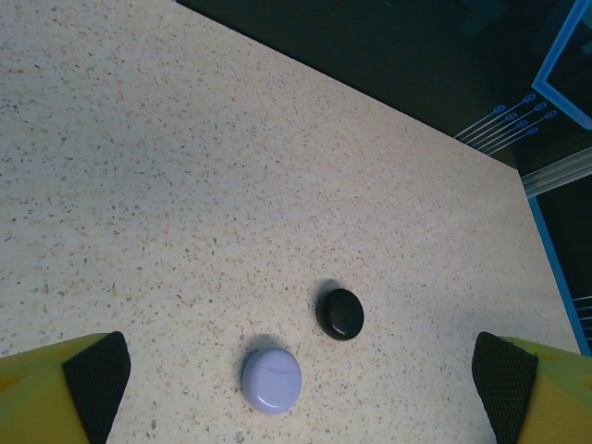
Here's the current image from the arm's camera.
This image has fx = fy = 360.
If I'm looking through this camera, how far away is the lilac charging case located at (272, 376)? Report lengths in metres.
~0.274 metres.
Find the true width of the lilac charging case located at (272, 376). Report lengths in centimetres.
~4.8 centimetres.
